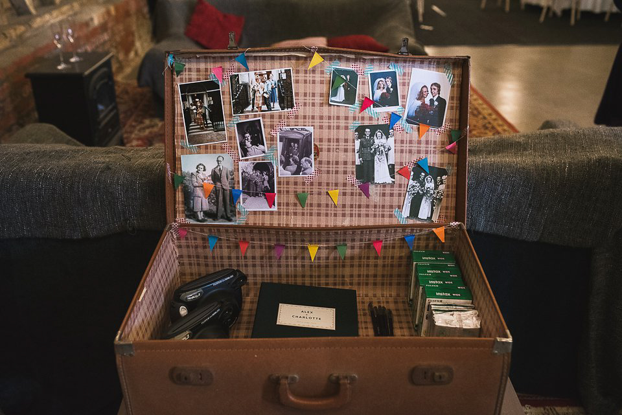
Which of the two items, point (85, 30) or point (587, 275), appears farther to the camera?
point (85, 30)

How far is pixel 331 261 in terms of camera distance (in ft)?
3.83

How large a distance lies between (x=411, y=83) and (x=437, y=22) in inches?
238

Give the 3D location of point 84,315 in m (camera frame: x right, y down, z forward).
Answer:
(-0.60, 0.29, 1.29)

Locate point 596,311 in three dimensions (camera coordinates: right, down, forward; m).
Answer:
(0.71, 0.26, 1.20)

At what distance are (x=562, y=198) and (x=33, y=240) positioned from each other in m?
1.26

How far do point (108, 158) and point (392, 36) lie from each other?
257 cm

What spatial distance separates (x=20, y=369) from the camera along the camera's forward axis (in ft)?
4.40

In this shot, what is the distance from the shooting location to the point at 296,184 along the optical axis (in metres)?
1.09

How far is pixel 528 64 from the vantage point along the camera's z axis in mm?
4879

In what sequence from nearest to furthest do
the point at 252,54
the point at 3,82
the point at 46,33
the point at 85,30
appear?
1. the point at 252,54
2. the point at 3,82
3. the point at 46,33
4. the point at 85,30

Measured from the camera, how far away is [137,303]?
84cm

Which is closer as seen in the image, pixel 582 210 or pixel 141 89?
pixel 582 210

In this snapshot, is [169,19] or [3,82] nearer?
[3,82]

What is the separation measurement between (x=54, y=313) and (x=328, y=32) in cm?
329

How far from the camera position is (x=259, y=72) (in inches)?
41.2

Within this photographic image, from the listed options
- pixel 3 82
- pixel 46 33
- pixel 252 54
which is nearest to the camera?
pixel 252 54

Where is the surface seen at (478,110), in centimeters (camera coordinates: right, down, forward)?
(128, -74, 369)

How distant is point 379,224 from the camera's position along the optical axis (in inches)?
43.6

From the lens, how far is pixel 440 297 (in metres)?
0.96

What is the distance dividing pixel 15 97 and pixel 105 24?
1832 mm

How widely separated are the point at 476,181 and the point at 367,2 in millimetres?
3215

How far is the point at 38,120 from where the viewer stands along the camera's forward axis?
2904 mm
